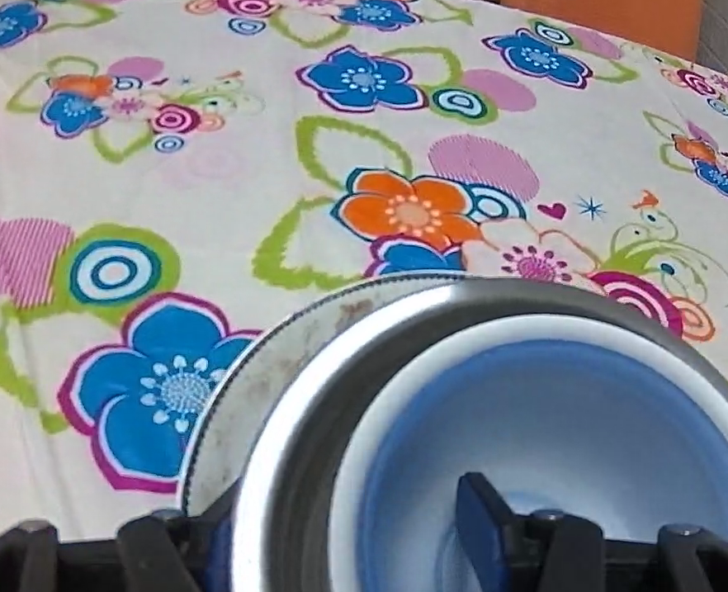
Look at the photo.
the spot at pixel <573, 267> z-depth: 287 millimetres
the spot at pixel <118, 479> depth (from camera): 182 millimetres
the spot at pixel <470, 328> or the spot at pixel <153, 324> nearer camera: the spot at pixel <470, 328>
